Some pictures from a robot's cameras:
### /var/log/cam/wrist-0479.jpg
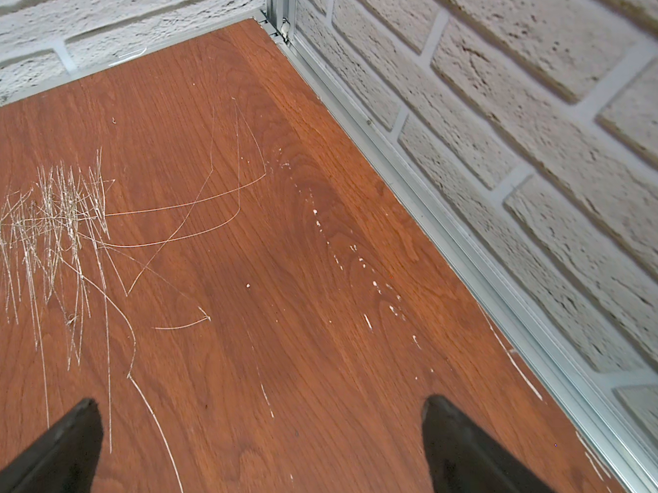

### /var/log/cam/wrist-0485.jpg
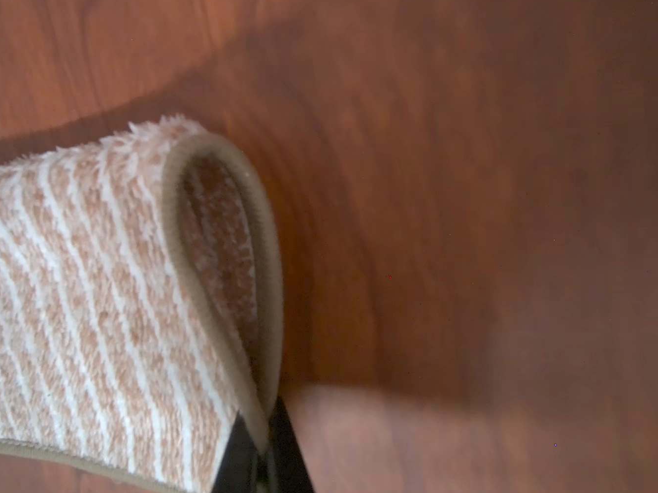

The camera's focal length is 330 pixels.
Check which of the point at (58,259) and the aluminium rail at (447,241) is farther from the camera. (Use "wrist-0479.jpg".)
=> the aluminium rail at (447,241)
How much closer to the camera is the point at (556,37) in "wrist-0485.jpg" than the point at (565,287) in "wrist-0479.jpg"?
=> 0.222 meters
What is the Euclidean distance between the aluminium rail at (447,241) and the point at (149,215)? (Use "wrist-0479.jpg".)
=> 0.270 meters
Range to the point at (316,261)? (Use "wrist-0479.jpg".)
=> 0.280 meters
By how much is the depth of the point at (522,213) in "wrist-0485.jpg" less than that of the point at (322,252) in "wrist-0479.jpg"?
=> 0.197 meters
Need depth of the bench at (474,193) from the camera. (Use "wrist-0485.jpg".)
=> 0.087 meters
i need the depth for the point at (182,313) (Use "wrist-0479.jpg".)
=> 0.245 meters
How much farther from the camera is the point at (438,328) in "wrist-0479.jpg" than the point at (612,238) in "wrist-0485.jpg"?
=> 0.184 meters
